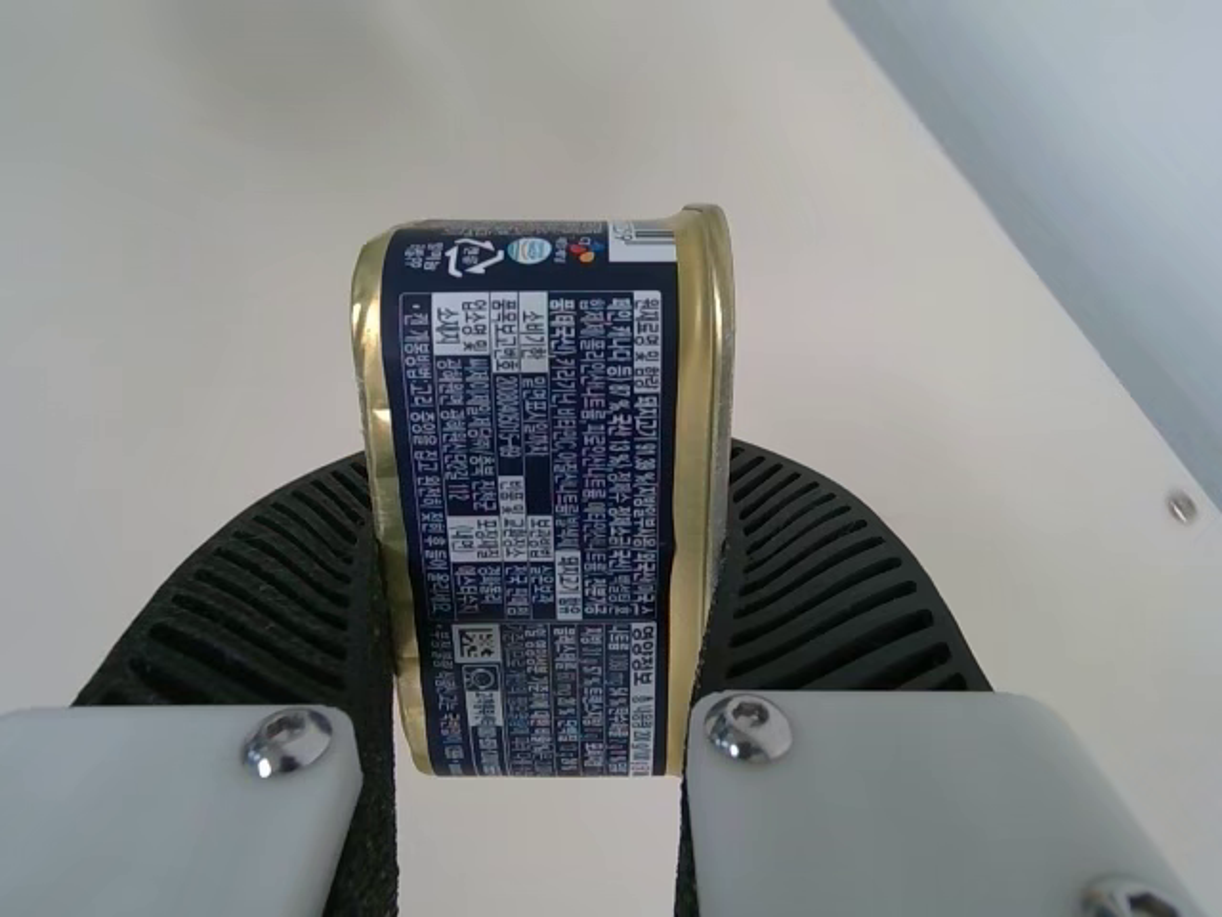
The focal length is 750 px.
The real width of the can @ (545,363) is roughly 4.5 centimetres.
